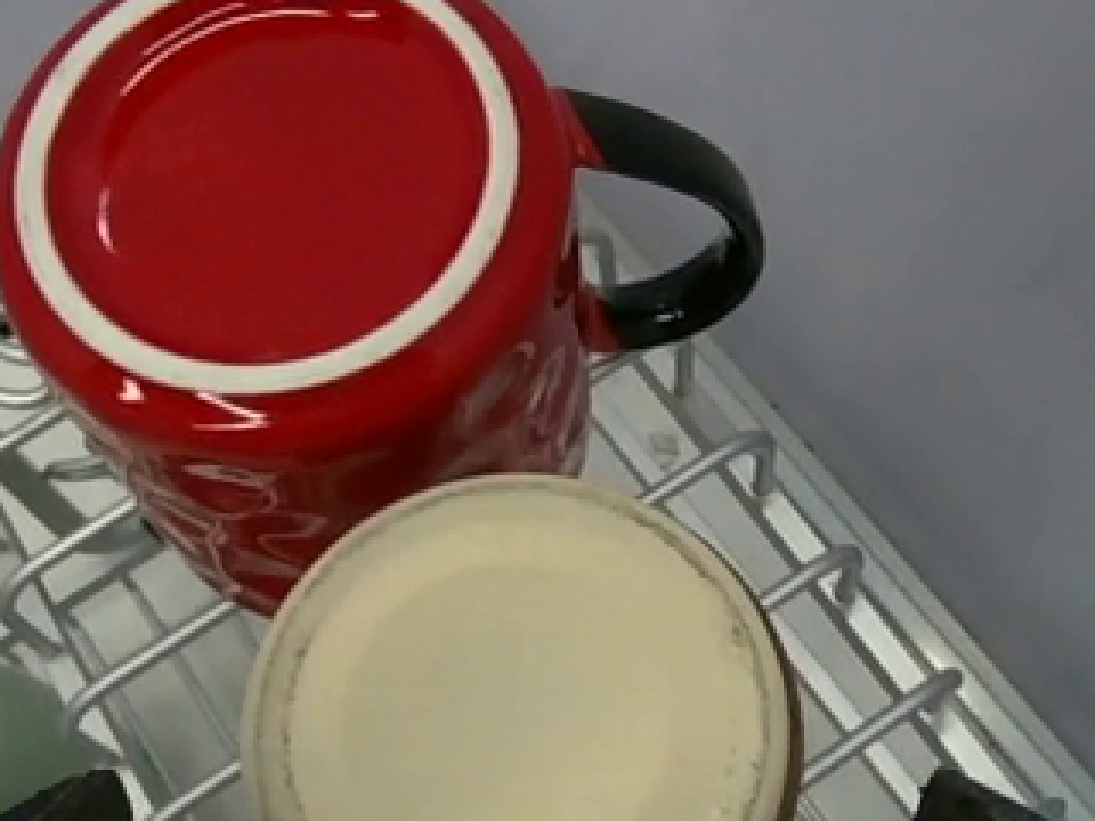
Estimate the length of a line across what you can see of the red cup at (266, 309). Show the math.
Physical size ~ 8.1 cm
Edges: (118, 464), (521, 45)
Apparent size = sqrt((521 - 118)**2 + (464 - 45)**2) = 581 px
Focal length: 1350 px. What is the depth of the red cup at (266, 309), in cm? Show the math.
Distance = focal length * physical size / apparent size = 1350 * 8.1 / 581 = 18.8 cm
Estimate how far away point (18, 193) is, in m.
0.183
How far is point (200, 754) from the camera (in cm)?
49.3
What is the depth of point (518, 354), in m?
0.184
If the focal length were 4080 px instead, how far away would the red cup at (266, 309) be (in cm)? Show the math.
Distance = focal length * physical size / apparent size = 4080 * 8.1 / 581 = 56.9 cm
